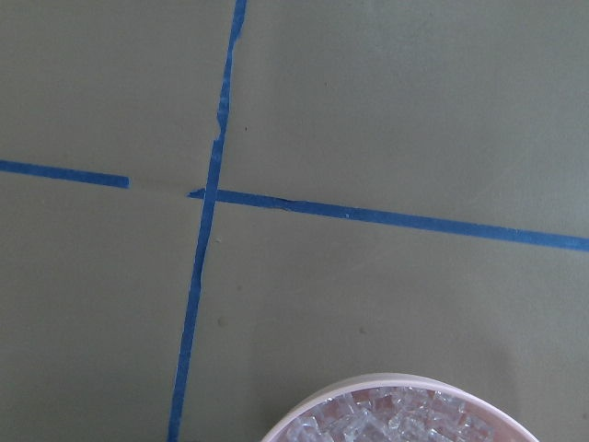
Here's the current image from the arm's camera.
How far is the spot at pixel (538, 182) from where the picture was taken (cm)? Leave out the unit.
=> 32.4
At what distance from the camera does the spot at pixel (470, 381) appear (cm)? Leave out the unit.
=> 32.4
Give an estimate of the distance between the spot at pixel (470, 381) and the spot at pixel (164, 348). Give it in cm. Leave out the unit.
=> 24.4
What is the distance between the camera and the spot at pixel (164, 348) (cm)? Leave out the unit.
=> 35.1
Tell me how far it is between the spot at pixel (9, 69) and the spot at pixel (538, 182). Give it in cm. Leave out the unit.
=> 45.5
